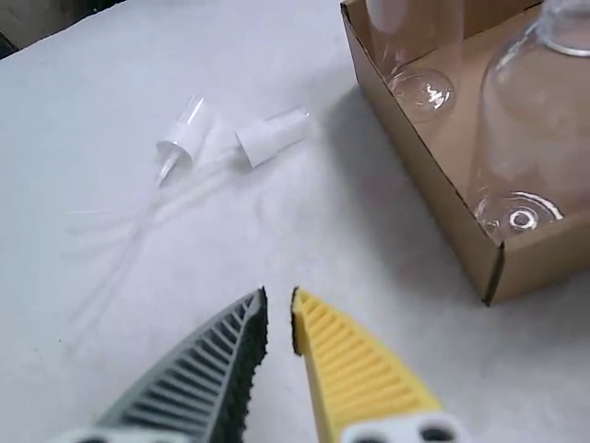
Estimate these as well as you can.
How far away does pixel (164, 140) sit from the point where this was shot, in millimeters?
It's roughly 269 mm from the lens.
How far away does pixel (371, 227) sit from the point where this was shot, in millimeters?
It's roughly 208 mm from the lens.
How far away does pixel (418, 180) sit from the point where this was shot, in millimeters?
It's roughly 202 mm from the lens.
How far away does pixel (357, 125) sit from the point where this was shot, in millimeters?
It's roughly 244 mm from the lens.
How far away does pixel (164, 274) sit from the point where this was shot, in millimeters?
It's roughly 232 mm from the lens.
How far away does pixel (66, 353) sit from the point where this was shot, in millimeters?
It's roughly 226 mm from the lens.
